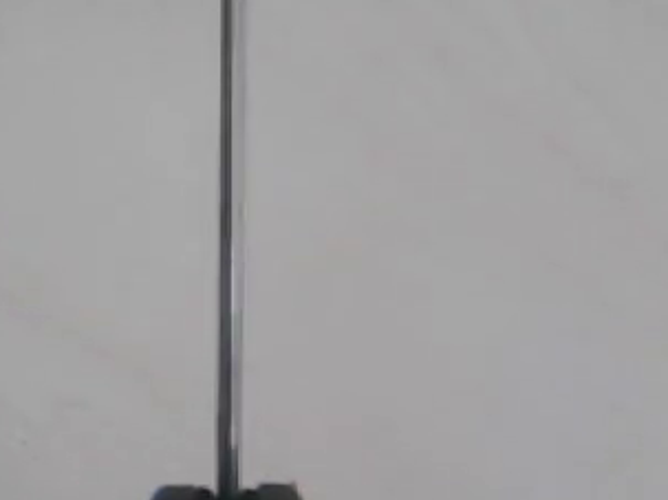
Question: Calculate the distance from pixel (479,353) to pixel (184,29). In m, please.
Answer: Around 0.101 m.

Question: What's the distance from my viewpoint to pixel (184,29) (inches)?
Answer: Around 9.8 in.

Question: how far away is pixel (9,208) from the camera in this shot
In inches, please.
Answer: Around 10.2 in.

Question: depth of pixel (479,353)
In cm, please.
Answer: Around 25.5 cm.

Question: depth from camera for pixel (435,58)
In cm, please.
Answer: Around 24.4 cm.

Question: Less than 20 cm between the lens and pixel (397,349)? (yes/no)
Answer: No.

